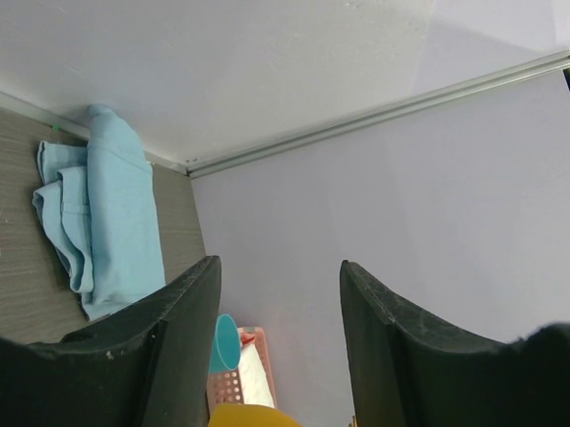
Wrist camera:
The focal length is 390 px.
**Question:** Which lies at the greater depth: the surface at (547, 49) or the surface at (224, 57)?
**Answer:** surface at (547, 49)

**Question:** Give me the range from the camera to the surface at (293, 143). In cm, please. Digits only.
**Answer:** 99.7

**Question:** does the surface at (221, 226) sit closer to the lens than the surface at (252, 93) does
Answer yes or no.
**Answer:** no

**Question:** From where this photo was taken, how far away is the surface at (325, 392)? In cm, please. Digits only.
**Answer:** 94.7

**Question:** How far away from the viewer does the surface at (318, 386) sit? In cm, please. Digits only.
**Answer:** 95.1

